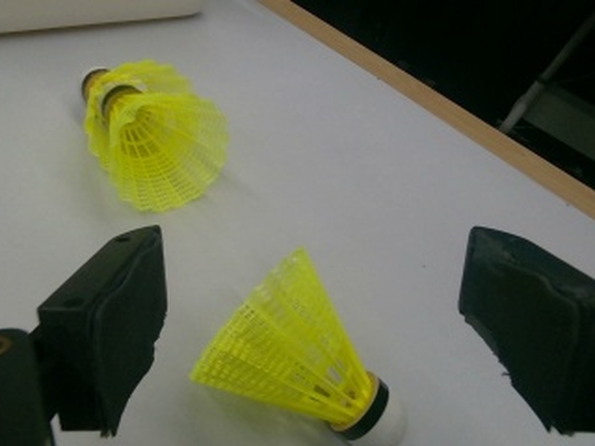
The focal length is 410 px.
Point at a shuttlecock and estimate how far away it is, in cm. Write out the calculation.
Pixel: (155, 125)
Edges: (144, 62), (171, 207)
Apparent size = sqrt((171 - 144)^2 + (207 - 62)^2) = 147 px
Real size: about 7.6 cm
Distance = focal length * real size / apparent size = 410 * 7.6 / 147 = 21.2 cm
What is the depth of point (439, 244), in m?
0.26
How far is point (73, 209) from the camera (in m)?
0.20
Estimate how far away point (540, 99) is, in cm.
142.2
